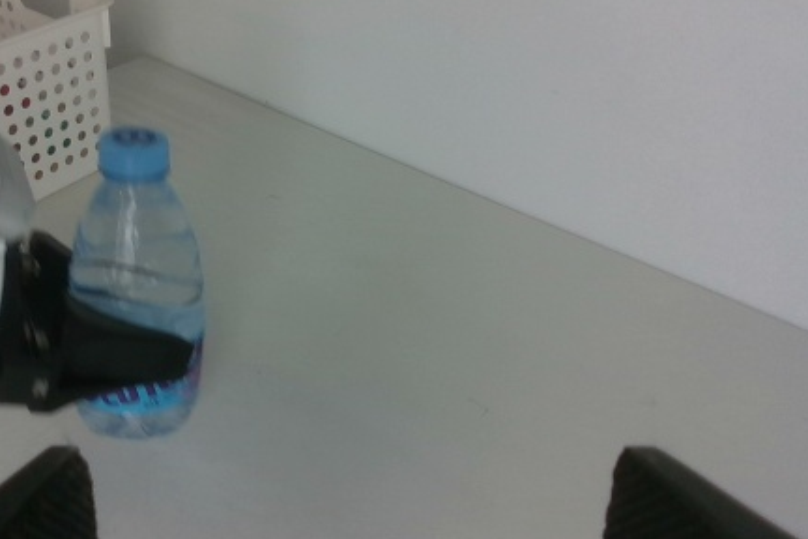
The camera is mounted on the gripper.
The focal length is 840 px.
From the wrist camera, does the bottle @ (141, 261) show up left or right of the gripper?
Should be left.
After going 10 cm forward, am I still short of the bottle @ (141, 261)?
yes
